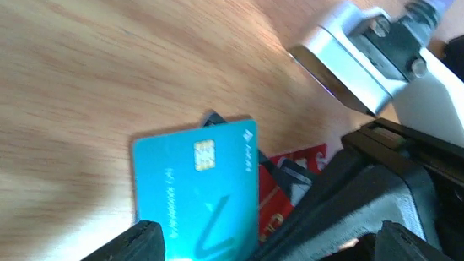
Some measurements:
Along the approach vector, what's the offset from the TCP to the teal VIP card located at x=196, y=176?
About 3.3 centimetres

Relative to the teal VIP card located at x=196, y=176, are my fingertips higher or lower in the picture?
Lower

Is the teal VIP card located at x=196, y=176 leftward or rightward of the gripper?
Left

